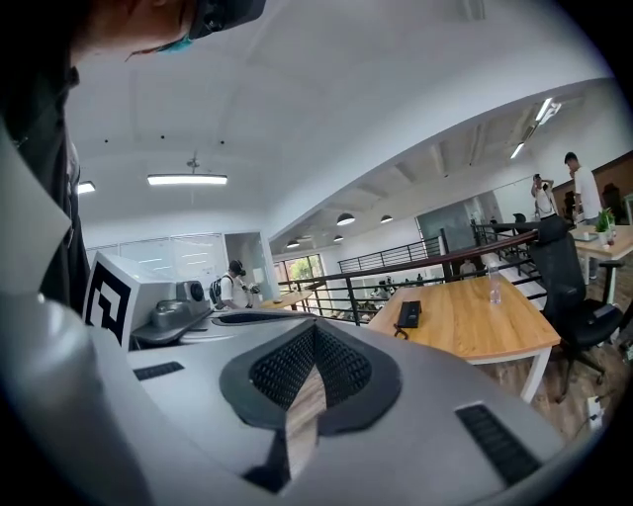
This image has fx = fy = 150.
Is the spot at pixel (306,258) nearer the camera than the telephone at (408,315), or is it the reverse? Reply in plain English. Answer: From the camera's viewpoint, the closer of the spot at pixel (306,258) and the telephone at (408,315) is the telephone at (408,315).
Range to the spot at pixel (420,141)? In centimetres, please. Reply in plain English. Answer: Measured from the camera, the spot at pixel (420,141) is 112 centimetres away.
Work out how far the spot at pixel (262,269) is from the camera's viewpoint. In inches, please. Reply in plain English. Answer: Seen from the camera, the spot at pixel (262,269) lies at a depth of 143 inches.
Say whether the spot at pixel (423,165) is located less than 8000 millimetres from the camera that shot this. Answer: Yes.
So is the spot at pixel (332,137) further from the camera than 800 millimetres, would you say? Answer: Yes.
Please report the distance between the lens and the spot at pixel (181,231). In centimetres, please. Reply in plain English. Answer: From the viewpoint of this photo, the spot at pixel (181,231) is 241 centimetres away.
